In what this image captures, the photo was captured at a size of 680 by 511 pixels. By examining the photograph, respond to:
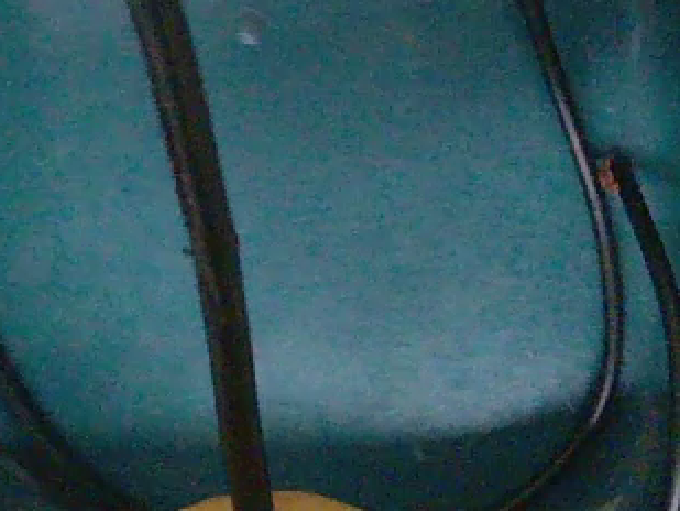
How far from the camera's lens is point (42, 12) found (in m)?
0.16

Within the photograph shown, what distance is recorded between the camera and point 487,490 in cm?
17.0

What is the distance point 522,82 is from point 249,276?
0.202 feet

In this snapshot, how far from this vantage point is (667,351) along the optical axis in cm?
14.5

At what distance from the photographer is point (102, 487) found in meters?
0.18

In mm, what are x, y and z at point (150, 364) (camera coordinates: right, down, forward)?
(-39, 22, 174)

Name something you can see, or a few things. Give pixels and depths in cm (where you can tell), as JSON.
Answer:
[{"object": "black cable", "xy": [168, 104]}, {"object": "teal tray", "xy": [421, 190], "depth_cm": 15.8}]

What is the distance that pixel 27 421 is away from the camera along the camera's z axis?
0.18 meters

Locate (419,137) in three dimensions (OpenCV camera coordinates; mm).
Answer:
(14, -21, 156)

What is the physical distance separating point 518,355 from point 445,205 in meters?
0.03

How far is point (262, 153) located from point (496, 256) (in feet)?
0.15

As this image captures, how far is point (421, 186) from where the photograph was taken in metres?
0.16

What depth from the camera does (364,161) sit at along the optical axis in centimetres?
15.8

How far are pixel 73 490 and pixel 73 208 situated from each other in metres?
0.06

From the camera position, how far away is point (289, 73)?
155 millimetres
